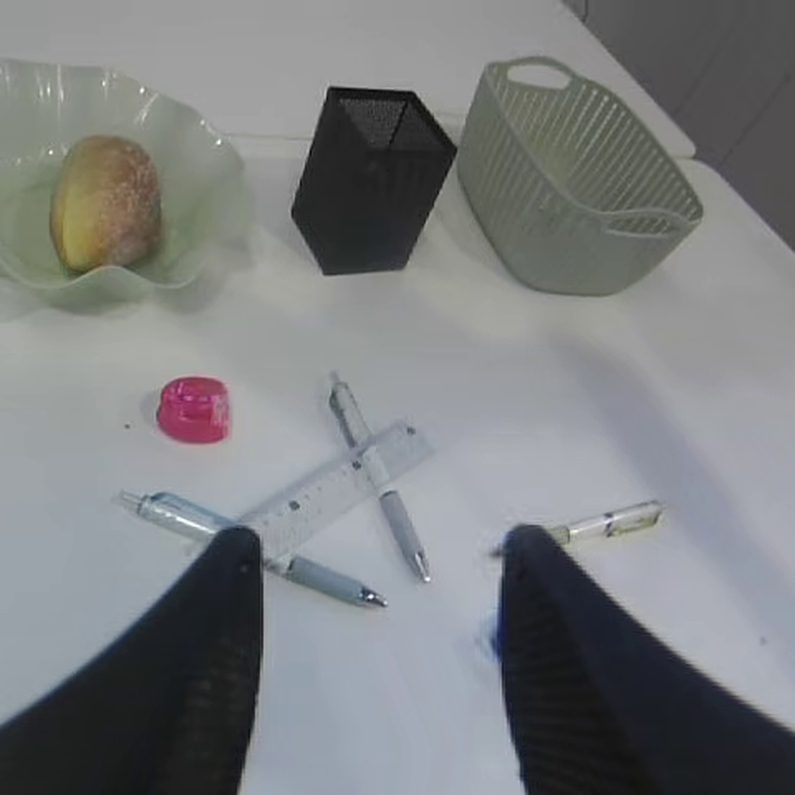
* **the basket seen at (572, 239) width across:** 21.5 cm
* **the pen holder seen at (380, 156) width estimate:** 9.8 cm
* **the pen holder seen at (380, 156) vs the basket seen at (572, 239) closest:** the pen holder
